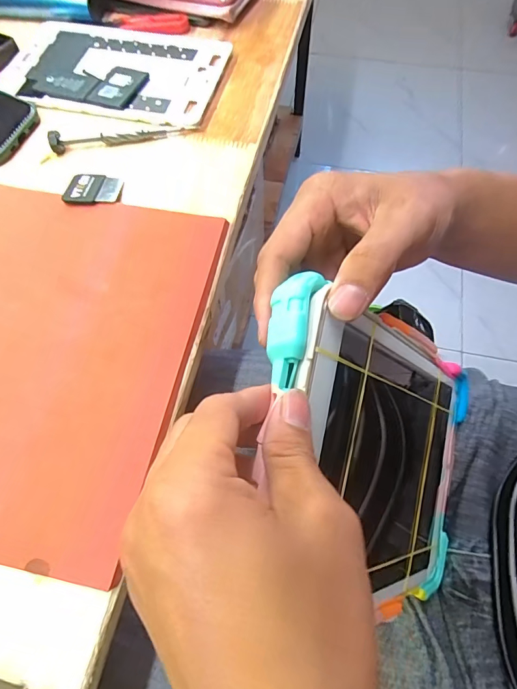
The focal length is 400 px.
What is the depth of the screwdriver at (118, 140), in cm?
34.2
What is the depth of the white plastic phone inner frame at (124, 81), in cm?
38.5
